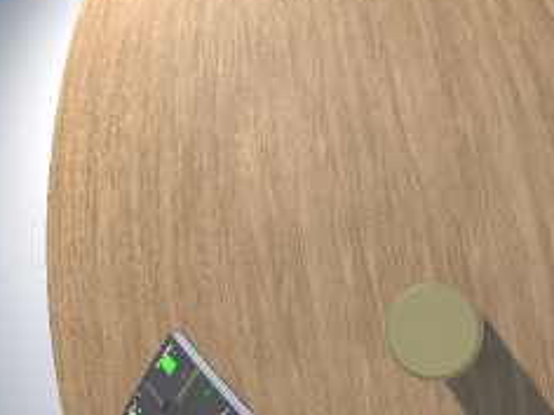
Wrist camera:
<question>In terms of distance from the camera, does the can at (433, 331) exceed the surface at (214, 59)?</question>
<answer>No</answer>
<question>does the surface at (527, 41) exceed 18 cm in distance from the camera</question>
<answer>Yes</answer>
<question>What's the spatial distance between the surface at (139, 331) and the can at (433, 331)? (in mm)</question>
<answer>They're about 403 mm apart.</answer>
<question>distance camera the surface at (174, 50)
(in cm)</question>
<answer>Around 60.8 cm.</answer>
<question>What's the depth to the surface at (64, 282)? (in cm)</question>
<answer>About 61.6 cm from the camera.</answer>
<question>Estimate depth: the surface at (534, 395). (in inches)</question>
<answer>11.3 in, roughly.</answer>
